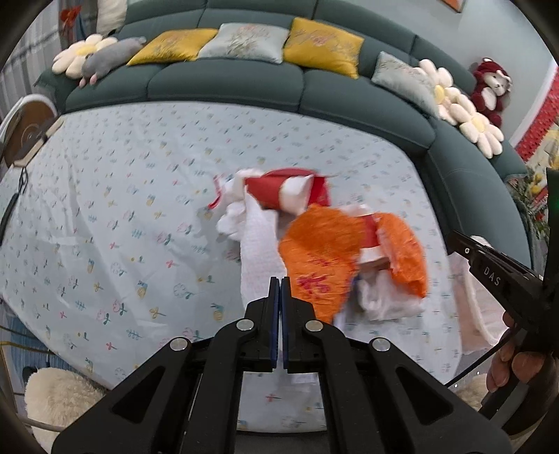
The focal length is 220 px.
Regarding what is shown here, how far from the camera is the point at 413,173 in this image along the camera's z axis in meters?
0.434

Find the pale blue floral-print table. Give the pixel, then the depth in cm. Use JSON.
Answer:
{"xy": [140, 210], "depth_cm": 26.5}

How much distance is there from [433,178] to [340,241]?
90.8cm

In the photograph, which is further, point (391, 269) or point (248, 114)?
point (248, 114)

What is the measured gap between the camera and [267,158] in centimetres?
36.3

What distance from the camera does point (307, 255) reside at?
0.224 meters

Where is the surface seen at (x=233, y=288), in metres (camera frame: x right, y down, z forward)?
(-0.053, 0.070, 0.235)

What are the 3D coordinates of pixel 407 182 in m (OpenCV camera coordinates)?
(0.279, -0.097, 0.407)

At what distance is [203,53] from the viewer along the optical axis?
0.741 m

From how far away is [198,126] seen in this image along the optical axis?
1.276 ft

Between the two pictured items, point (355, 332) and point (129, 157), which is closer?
point (355, 332)

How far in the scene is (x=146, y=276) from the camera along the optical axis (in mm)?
219

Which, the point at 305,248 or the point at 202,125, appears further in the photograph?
the point at 202,125

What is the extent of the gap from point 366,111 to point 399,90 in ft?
1.076

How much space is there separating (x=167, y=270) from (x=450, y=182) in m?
0.996

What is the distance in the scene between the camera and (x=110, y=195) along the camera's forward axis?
26.6cm

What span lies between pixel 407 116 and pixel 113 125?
1.136 metres

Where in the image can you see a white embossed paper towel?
(259, 251)

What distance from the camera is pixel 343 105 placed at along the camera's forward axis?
2.520ft
